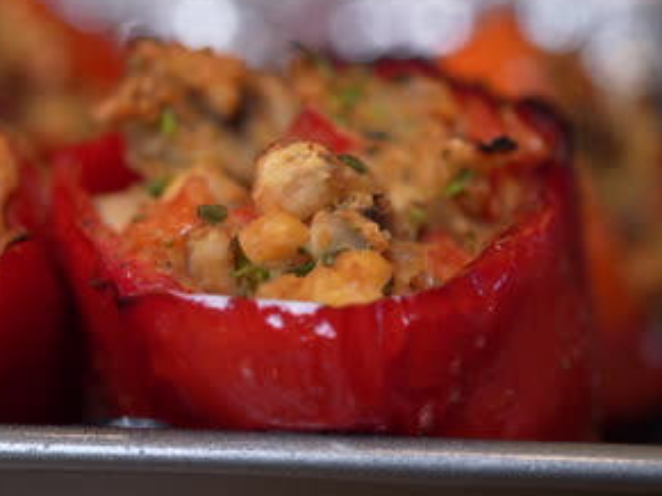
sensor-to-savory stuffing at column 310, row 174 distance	264 millimetres.
